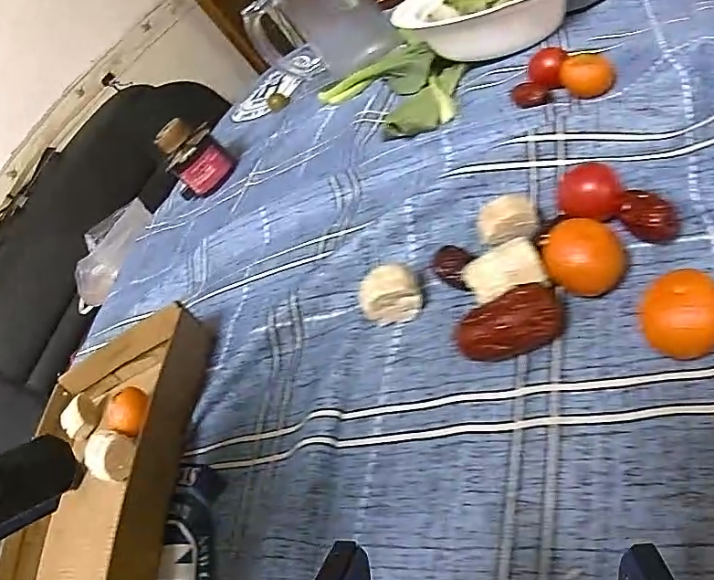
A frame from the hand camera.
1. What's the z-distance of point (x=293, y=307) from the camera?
326 millimeters.
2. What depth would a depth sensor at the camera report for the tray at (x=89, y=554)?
332 millimeters.
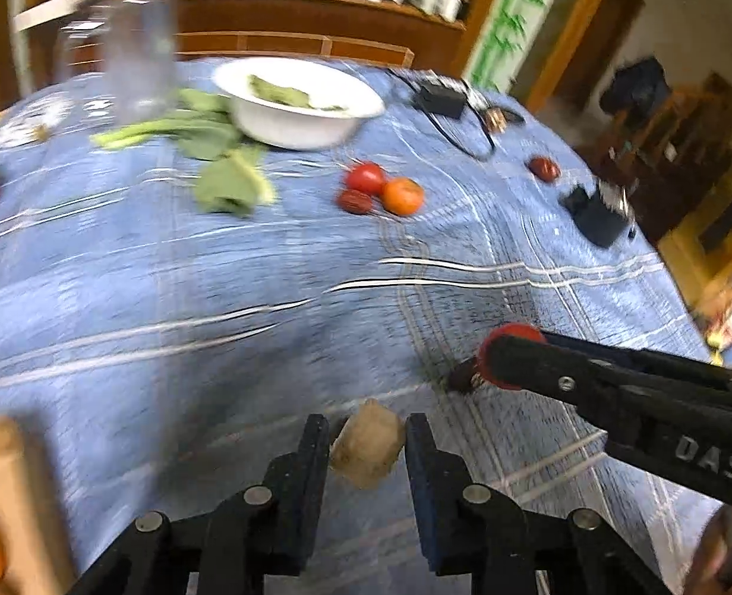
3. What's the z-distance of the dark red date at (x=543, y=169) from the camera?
395 millimeters.
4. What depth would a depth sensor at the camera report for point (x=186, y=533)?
62 millimeters.
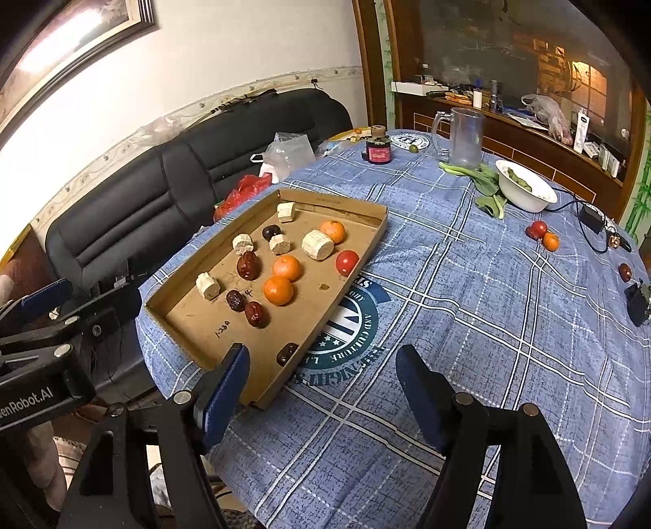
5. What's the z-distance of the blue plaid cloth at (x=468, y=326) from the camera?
242 millimeters.
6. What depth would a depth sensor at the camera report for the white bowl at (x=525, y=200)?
332 millimeters.
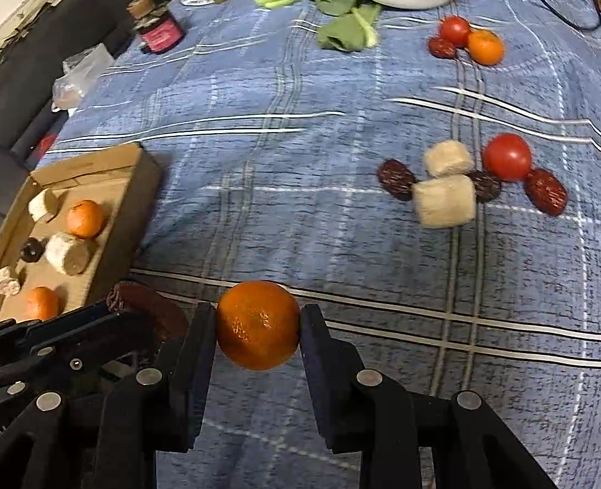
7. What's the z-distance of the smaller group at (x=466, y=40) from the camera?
225 millimeters.
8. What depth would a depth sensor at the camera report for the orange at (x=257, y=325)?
115 millimeters.
